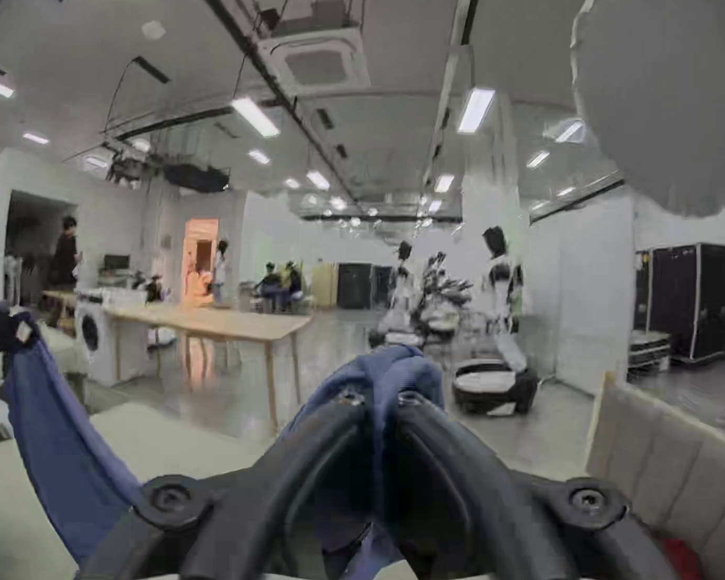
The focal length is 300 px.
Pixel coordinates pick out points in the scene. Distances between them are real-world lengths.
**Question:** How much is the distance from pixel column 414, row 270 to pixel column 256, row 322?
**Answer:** The distance is about 2164 mm.

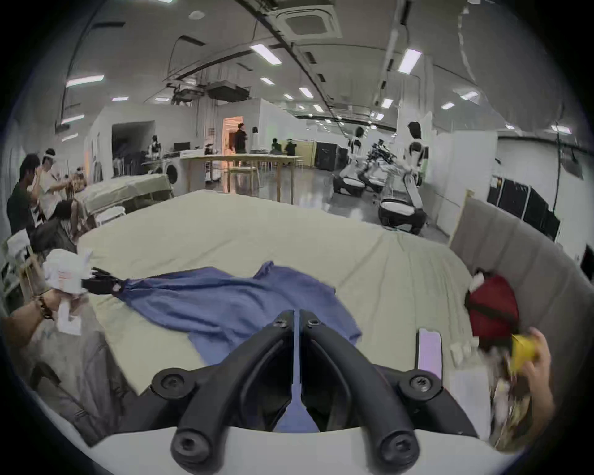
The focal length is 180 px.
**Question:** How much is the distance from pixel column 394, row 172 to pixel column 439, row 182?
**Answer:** The distance is about 1058 mm.

